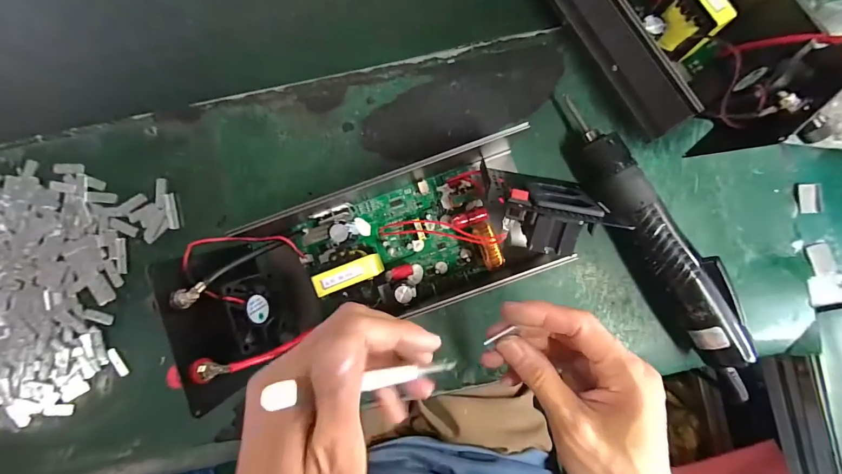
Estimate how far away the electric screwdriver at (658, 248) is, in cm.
28.8
